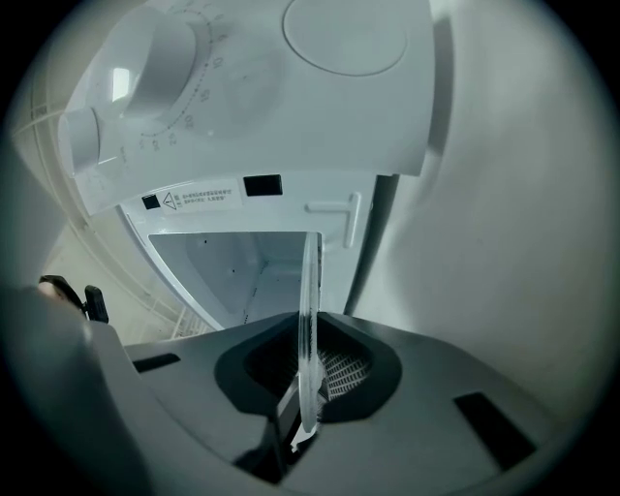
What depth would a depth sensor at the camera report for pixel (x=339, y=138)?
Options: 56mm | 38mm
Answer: 38mm
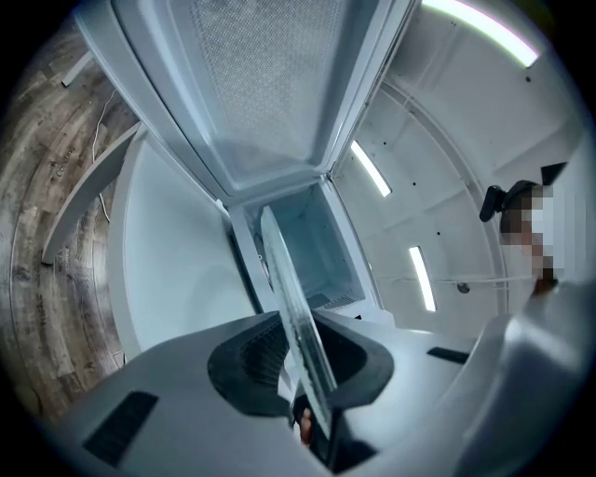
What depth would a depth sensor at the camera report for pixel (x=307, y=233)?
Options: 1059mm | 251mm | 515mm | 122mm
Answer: 515mm
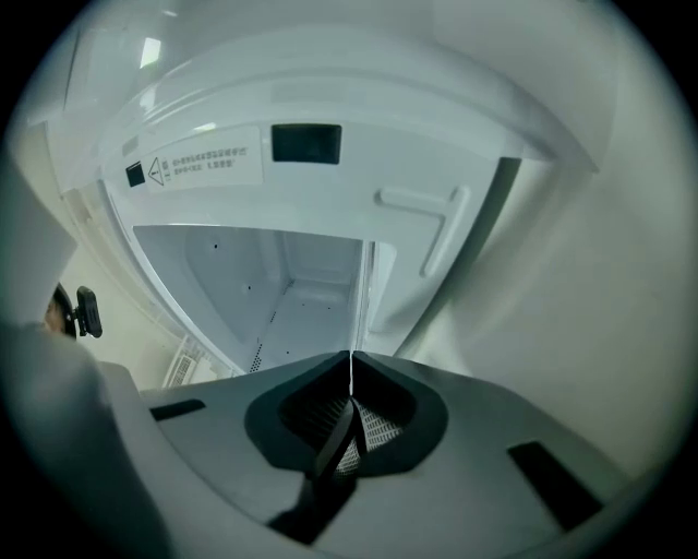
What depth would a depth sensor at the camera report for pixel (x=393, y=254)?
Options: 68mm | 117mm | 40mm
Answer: 68mm
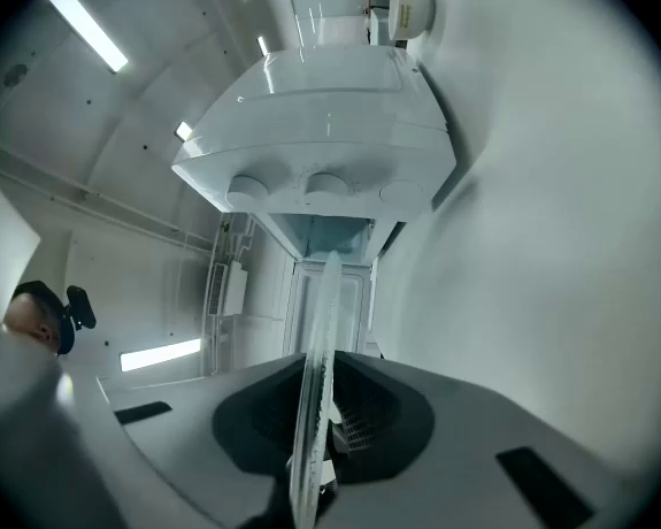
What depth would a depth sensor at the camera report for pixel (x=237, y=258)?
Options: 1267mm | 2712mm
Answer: 2712mm
